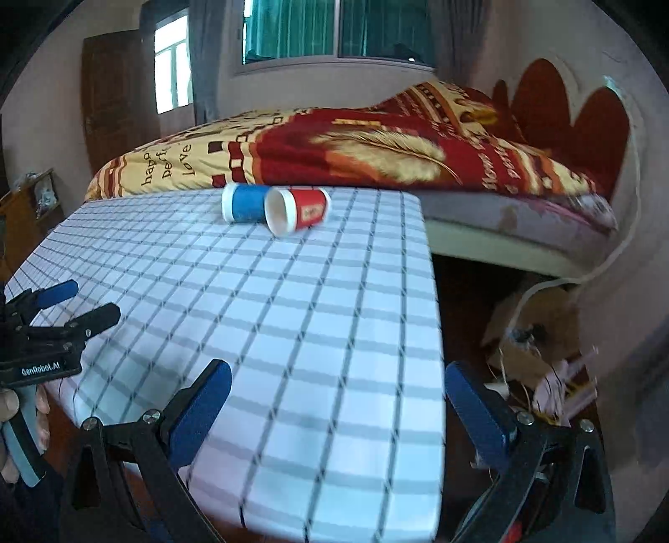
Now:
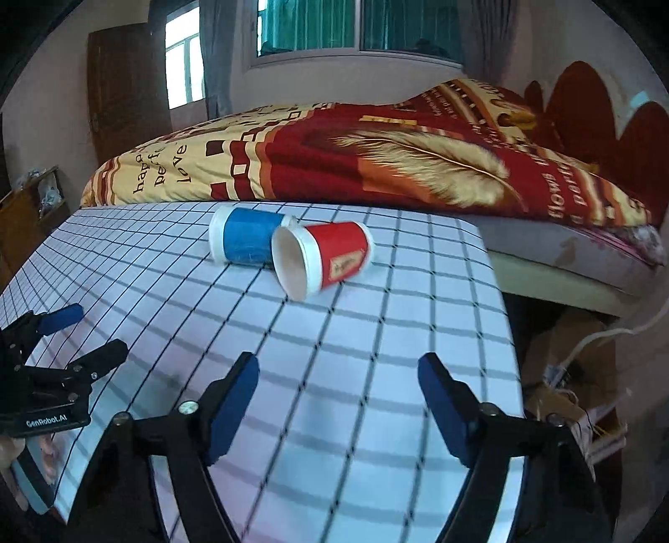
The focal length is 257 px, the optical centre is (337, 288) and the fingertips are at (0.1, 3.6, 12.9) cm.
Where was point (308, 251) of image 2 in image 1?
[288, 202]
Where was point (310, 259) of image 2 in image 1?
[289, 207]
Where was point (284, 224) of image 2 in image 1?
[272, 192]
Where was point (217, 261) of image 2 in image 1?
[226, 220]
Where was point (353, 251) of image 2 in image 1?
[317, 203]
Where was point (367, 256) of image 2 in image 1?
[326, 209]
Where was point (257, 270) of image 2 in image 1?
[254, 225]
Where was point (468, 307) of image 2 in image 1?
[397, 255]
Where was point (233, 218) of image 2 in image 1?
[238, 190]
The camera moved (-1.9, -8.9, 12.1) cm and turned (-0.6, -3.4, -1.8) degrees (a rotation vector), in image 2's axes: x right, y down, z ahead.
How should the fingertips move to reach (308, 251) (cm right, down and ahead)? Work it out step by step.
In image 1: (288, 202)
Lens distortion: too large to triangulate
Estimated depth ~ 20.1 cm
Right of the camera = (x - centre x) * depth / focal length = (308 - 337) * 20.1 / 257 = -2.3 cm
Down from the camera = (y - centre y) * depth / focal length = (251 - 288) * 20.1 / 257 = -2.9 cm
From the fingertips = (right, down, depth) - fingertips = (-2.3, -2.9, 20.1) - (0.1, 3.6, 12.9) = (-2.4, -6.5, 7.2) cm
Between the fingers? no
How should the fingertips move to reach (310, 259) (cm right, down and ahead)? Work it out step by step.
In image 1: (289, 207)
Lens distortion: too large to triangulate
Estimated depth ~ 20.3 cm
Right of the camera = (x - centre x) * depth / focal length = (310 - 337) * 20.3 / 257 = -2.1 cm
Down from the camera = (y - centre y) * depth / focal length = (259 - 288) * 20.3 / 257 = -2.3 cm
From the fingertips = (right, down, depth) - fingertips = (-2.1, -2.3, 20.3) - (0.1, 3.6, 12.9) = (-2.2, -5.9, 7.4) cm
Between the fingers? no
